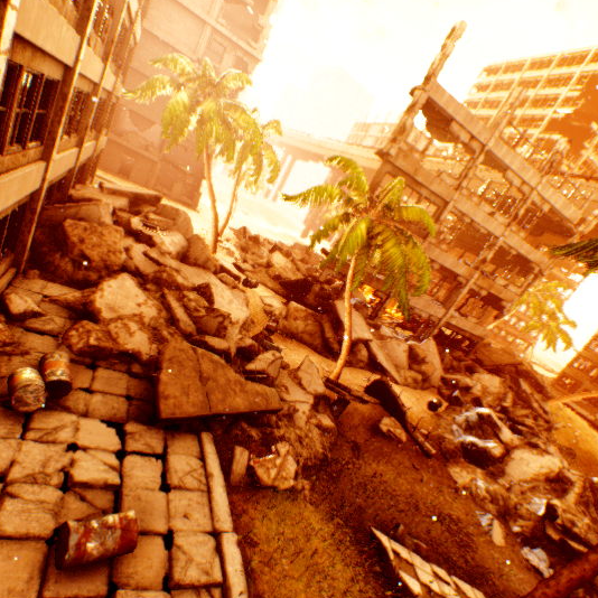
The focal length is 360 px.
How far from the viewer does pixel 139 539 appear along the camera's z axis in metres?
5.32

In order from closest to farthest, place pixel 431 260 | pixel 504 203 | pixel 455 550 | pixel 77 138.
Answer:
pixel 455 550, pixel 77 138, pixel 431 260, pixel 504 203

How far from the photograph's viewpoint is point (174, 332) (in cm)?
1064

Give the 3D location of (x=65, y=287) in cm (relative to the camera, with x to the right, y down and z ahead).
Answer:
(-702, -33, 1037)

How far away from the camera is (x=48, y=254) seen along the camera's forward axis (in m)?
10.9

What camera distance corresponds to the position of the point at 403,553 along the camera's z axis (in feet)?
28.3

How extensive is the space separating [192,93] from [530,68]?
228 ft

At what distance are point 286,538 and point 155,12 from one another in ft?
128

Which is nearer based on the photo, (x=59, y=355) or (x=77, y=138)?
(x=59, y=355)

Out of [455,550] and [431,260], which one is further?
[431,260]

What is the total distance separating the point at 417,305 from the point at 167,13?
31642mm

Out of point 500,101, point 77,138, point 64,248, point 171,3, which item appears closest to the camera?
point 64,248

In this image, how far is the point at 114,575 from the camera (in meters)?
4.73

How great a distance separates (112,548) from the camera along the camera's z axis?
4554 mm

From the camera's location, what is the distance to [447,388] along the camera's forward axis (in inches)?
864

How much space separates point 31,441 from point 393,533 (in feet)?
28.3

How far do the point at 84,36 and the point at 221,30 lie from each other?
29.7m

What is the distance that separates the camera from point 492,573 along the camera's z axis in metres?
9.91

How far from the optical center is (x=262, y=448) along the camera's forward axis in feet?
30.3

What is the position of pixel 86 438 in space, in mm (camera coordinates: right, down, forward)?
(-4027, 2652, 6434)

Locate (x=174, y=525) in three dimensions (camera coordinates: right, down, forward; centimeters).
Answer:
(-212, 386, 578)

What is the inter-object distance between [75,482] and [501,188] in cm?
4617
